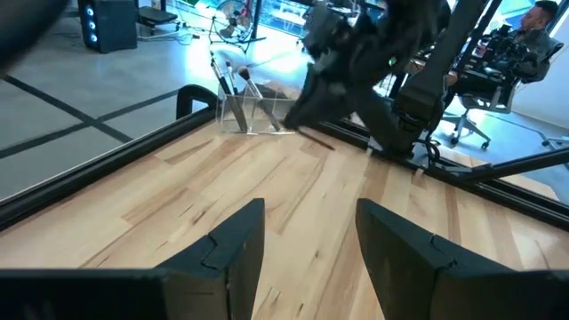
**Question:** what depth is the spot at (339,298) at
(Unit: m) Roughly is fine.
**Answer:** 0.32 m.

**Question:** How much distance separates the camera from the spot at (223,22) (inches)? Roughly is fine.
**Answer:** 151 in.

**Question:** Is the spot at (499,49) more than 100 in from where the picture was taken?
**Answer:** No.

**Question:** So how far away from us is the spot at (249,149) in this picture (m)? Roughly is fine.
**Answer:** 0.52 m.

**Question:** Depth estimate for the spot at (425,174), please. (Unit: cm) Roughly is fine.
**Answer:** 58 cm.

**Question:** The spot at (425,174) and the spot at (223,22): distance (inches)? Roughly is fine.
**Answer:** 155 in.

